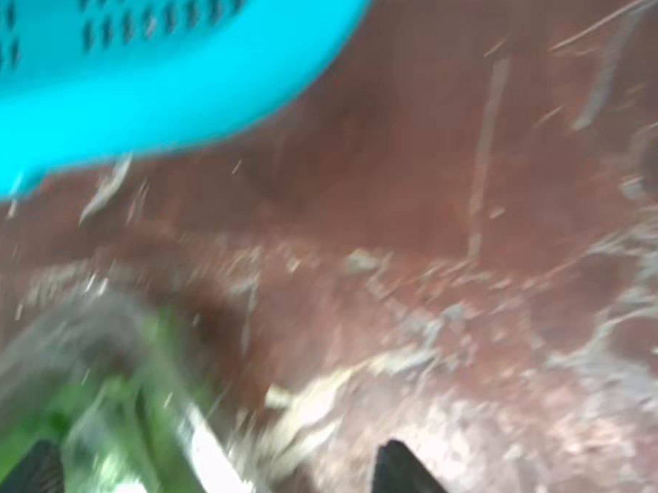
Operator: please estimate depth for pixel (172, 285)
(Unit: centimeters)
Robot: 18.4 cm.
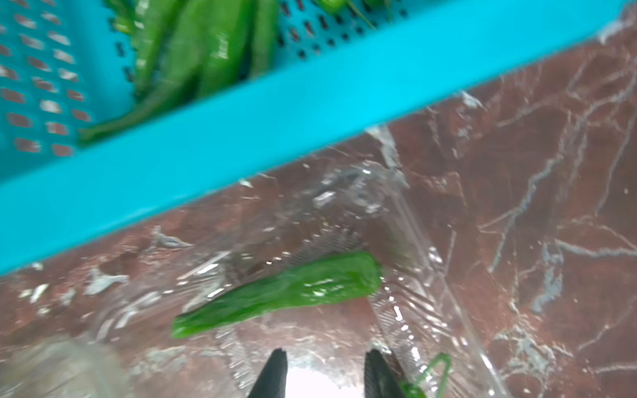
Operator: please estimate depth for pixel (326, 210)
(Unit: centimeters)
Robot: 15.9 cm.
